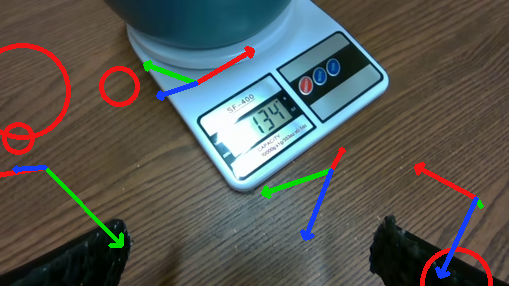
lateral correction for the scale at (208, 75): Left.
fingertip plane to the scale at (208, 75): 0.130 metres.
